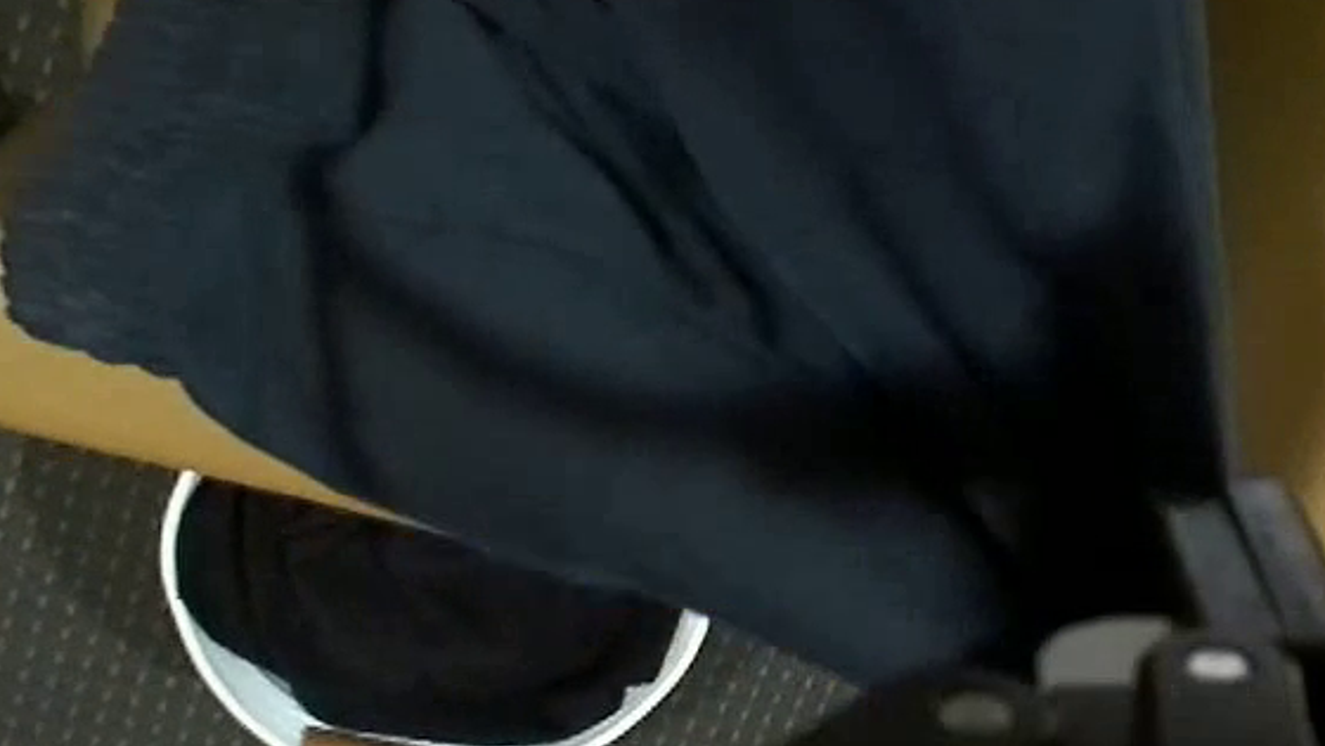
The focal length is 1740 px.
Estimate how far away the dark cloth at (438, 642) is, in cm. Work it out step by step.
Actual span: about 35.6 cm
Edge pixels: (178, 581), (629, 688)
Span in pixels = sqrt((629 - 178)^2 + (688 - 581)^2) = 464 px
Depth = focal length * actual span / span in pixels = 1740 * 35.6 / 464 = 133.5 cm
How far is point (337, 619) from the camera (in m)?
1.313
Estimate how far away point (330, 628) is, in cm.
131.6
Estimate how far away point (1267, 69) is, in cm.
89.2
